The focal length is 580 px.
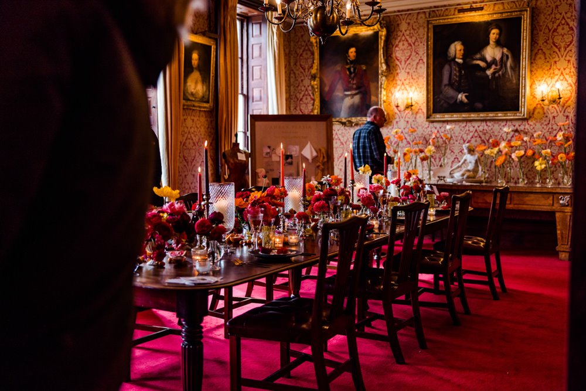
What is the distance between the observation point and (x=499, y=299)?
4777 mm

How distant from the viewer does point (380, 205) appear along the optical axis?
4.26m

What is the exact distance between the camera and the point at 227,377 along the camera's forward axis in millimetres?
3076

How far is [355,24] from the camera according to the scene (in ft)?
28.4

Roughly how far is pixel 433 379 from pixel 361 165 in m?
3.98

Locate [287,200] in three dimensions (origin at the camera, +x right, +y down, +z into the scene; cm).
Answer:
(-4, 3, 371)

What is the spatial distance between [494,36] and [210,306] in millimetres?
5624

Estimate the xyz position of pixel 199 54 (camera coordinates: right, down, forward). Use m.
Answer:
(-1.19, -1.79, 7.32)

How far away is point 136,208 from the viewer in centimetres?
57

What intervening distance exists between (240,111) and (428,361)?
5.98 meters

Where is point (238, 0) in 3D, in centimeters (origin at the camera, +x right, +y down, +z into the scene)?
(-75, -265, 786)

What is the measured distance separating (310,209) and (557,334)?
1.88 m

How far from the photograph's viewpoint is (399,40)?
8539mm

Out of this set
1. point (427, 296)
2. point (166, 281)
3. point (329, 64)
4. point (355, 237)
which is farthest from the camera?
point (329, 64)

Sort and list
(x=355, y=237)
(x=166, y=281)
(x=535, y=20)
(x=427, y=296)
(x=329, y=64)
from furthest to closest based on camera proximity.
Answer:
(x=329, y=64)
(x=535, y=20)
(x=427, y=296)
(x=355, y=237)
(x=166, y=281)

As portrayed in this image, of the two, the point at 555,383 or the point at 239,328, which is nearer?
the point at 239,328

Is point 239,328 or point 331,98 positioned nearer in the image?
point 239,328

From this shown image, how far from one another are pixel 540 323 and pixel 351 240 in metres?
2.23

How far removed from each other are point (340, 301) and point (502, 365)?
4.05 feet

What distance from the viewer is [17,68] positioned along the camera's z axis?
500 mm

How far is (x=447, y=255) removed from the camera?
4016 mm

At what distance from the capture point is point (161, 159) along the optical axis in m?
6.74
